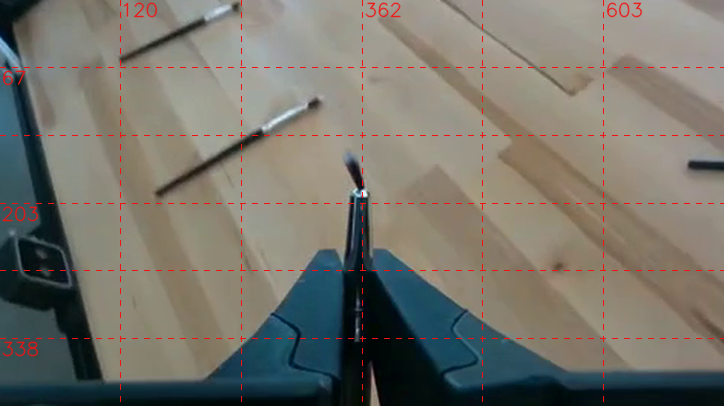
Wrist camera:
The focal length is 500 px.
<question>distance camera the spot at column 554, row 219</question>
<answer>29.0 centimeters, roughly.</answer>
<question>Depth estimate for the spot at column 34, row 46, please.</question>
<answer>The depth is 56.3 centimeters.</answer>
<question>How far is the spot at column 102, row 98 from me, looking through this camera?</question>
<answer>It's 47.4 centimeters away.</answer>
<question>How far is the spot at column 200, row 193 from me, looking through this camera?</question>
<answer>About 38.1 centimeters from the camera.</answer>
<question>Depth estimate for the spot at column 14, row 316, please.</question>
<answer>It's 151.3 centimeters away.</answer>
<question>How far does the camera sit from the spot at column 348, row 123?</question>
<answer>36.3 centimeters or so.</answer>
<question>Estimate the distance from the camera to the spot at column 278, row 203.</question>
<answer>About 35.4 centimeters.</answer>
